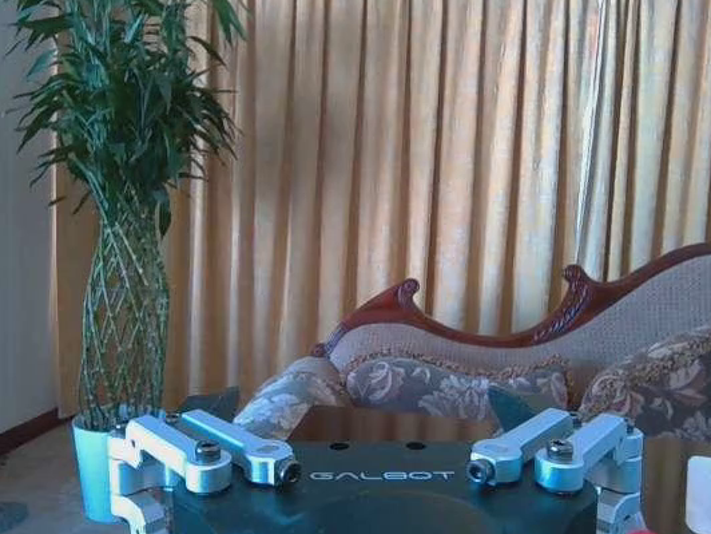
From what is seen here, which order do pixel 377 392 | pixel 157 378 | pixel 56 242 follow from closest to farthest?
1. pixel 377 392
2. pixel 157 378
3. pixel 56 242

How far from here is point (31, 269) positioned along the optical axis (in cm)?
244.9

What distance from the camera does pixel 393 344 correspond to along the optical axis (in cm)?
178.3

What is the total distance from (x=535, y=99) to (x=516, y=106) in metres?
0.081

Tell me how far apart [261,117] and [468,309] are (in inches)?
51.35

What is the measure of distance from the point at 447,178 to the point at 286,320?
0.997m

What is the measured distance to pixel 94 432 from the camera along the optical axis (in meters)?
1.767

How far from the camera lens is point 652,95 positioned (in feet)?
7.431

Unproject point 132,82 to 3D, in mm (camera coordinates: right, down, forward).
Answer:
(-740, -614, 1729)

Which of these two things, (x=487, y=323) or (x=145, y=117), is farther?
(x=487, y=323)

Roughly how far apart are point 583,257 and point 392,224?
83.5 cm

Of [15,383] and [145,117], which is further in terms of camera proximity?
[15,383]

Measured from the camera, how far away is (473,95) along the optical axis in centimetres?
232.5

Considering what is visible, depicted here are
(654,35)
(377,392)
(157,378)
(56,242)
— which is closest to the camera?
(377,392)

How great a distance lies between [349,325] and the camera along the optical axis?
1.908 meters

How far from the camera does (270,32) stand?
7.972 feet

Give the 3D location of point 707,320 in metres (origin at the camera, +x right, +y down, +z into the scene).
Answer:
(1.108, 0.169, 1.678)

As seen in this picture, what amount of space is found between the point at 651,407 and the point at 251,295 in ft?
5.572

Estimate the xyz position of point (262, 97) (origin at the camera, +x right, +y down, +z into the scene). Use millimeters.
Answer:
(-434, -792, 2451)

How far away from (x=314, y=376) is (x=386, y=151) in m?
1.183

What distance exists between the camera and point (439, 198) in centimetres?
237.9

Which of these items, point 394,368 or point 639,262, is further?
point 639,262

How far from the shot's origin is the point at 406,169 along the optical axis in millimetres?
2398
